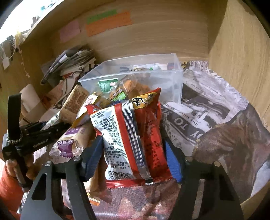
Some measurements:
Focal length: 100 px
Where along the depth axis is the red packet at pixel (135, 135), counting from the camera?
The red packet at pixel (135, 135) sits about 9.2 centimetres away.
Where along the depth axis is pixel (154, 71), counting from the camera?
Pixel (154, 71) sits about 18.0 centimetres away.
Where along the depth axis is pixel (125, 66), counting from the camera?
Pixel (125, 66) sits about 37.4 centimetres away.
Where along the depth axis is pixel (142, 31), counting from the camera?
Pixel (142, 31) sits about 32.0 centimetres away.
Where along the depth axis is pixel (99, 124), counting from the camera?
Pixel (99, 124) sits about 10.4 centimetres away.
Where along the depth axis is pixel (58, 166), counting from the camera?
Pixel (58, 166) sits about 6.1 centimetres away.
